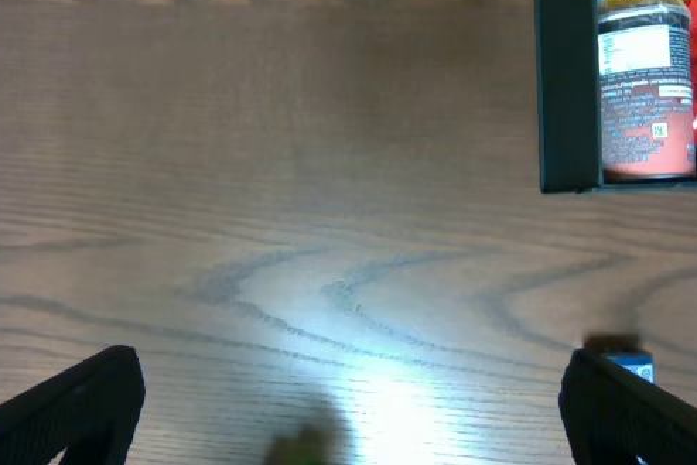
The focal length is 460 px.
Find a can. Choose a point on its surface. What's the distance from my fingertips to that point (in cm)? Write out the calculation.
Where the fingertips would meet: at (341, 373), depth: about 9.5 cm
Can: at (643, 28), depth: about 26.5 cm
Forward = object depth - fingertip depth = 26.5 - 9.5 = 17.0 cm
Right of the fingertips: about 17.5 cm
Down from the fingertips: about -14.0 cm
Distance = sqrt(forward^2 + right^2 + down^2) = sqrt(17.0^2 + 17.5^2 + (-14.0)^2) = 28.1 cm
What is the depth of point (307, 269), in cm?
34.6
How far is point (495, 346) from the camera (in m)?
0.340
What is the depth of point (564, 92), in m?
0.299
